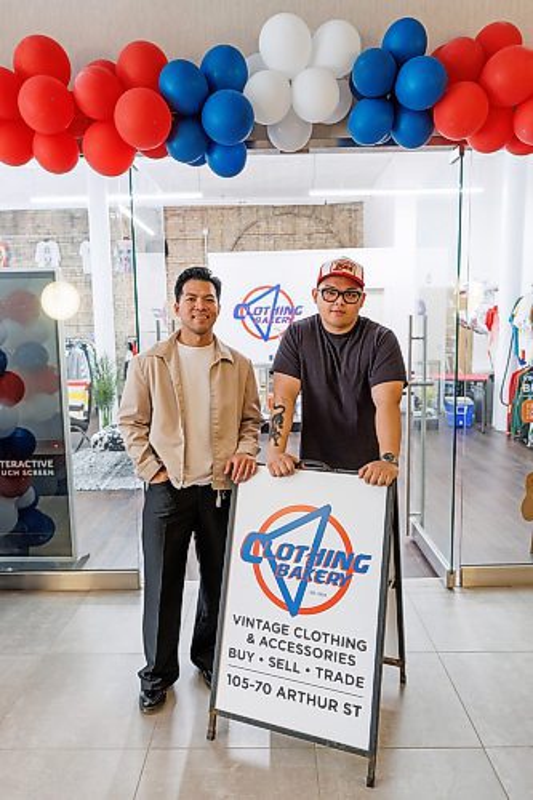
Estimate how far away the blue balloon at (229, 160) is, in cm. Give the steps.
Opposite edges: (206, 160), (246, 160)
Physical span ≈ 15.8 cm
Span in the image = 246 - 206 = 40 px
Focal length ≈ 630 px
Distance from the camera = focal length · physical span / span in the image = 630 · 15.8 / 40 = 248.8 cm
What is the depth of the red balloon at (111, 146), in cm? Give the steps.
Opposite edges: (88, 127), (125, 173)
Physical span ≈ 22.3 cm
Span in the image = √((125 - 88)² + (173 - 127)²) = 59 px
Distance from the camera = focal length · physical span / span in the image = 630 · 22.3 / 59 = 238.1 cm
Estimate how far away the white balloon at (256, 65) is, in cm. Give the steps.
Opposite edges: (250, 54), (258, 72)
Physical span ≈ 7.8 cm
Span in the image = √((258 - 250)² + (72 - 54)²) = 20 px
Distance from the camera = focal length · physical span / span in the image = 630 · 7.8 / 20 = 245.7 cm
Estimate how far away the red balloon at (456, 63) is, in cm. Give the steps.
Opposite edges: (450, 40), (474, 82)
Physical span ≈ 18.0 cm
Span in the image = √((474 - 450)² + (82 - 40)²) = 48 px
Distance from the camera = focal length · physical span / span in the image = 630 · 18.0 / 48 = 236.2 cm
